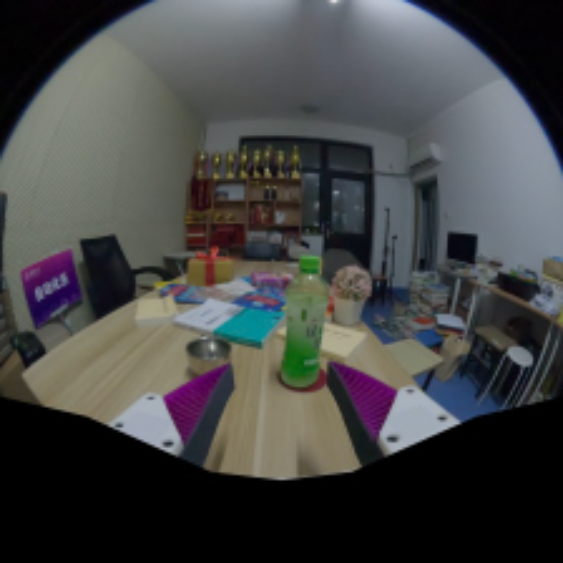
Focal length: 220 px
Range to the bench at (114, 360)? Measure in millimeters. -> 340 mm
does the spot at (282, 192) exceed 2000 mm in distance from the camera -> yep
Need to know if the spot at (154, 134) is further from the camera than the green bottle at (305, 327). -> yep
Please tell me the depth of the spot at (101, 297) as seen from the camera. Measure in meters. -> 1.085 m
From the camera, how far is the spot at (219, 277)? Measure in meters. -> 0.983 m
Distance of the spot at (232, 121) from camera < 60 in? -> nope
